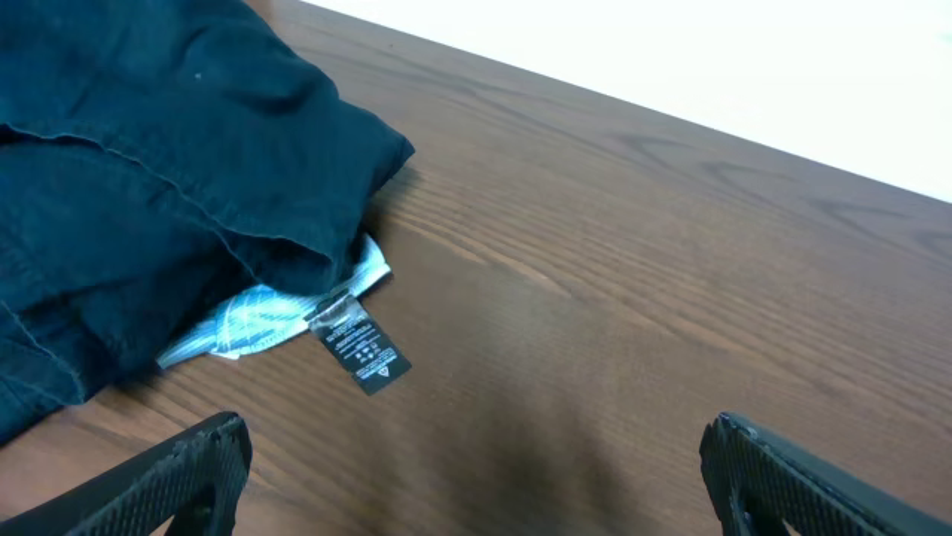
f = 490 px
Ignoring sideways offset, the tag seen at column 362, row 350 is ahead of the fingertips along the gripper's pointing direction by 14.9 centimeters.
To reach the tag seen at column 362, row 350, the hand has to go left.
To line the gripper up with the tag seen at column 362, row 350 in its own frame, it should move 6.4 centimeters left and 8.6 centimeters down.
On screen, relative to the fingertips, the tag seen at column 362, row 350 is higher.
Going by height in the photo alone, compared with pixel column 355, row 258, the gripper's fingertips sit lower.
